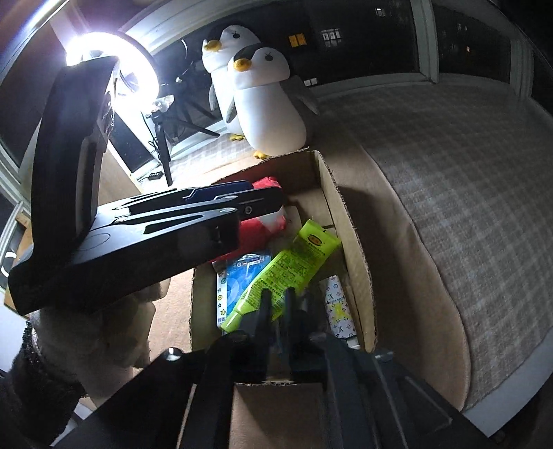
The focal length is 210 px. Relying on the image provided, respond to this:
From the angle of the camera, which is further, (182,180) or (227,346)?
(182,180)

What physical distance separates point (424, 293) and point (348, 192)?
17.3 cm

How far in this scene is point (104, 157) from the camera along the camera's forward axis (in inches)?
15.89

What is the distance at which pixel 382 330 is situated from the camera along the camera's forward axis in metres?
0.188

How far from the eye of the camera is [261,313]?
0.097m

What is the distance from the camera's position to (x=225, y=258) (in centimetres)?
24.0

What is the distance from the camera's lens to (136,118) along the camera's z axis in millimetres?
424

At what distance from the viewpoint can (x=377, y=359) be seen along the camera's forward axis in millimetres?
64

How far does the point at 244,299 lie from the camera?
18.6 cm

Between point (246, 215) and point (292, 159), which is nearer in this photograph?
point (246, 215)

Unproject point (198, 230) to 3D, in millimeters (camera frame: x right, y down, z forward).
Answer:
(-30, -3, 77)

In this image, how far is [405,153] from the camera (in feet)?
0.972

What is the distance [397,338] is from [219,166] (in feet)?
1.460

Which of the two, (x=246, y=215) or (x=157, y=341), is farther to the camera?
(x=157, y=341)

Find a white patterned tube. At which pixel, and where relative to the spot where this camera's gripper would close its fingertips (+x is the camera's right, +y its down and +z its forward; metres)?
(339,311), offset (0.060, 0.035, 0.069)

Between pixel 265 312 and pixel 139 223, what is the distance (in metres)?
0.075

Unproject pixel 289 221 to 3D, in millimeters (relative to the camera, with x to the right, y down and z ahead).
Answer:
(14, -22, 256)

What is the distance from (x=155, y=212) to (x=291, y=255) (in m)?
0.148
